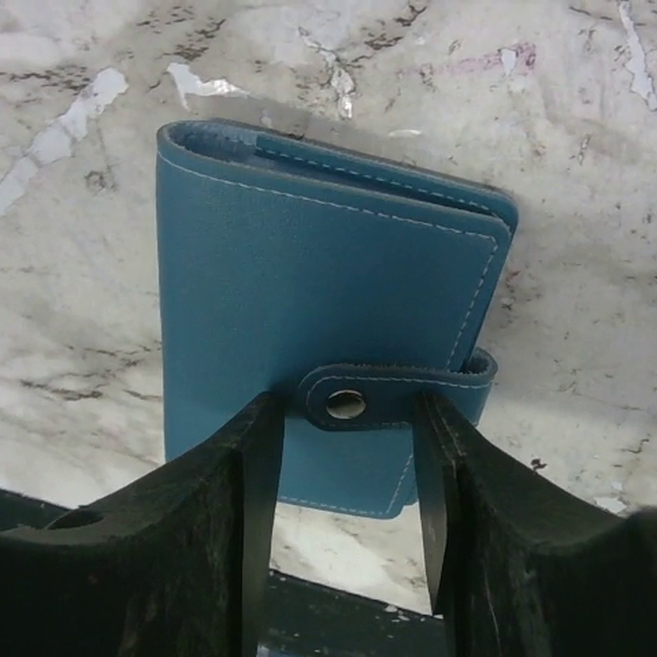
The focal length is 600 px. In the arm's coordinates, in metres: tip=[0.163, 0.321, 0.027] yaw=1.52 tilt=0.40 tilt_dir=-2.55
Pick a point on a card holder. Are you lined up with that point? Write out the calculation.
Card holder: pixel (336, 249)
Spot straight below the gripper: (350, 405)
Error right in the image ~ -0.001 m
Error up in the image ~ 0.044 m
Image right, in the arm's axes = (cos(yaw), sin(yaw)) = (cos(1.52), sin(1.52)) = (0.051, 0.999)
Image up, in the arm's axes = (-sin(yaw), cos(yaw)) = (-0.999, 0.051)
Move = error right * image right + error up * image up = -0.001 * (0.051, 0.999) + 0.044 * (-0.999, 0.051) = (-0.044, 0.001) m
Goal = tip + move = (0.163, 0.321) + (-0.044, 0.001) = (0.119, 0.322) m
Distance to move = sqrt((-0.044)**2 + 0.001**2) = 0.044 m
Lined up (within 0.02 m)? 0.044 >= 0.02, so no
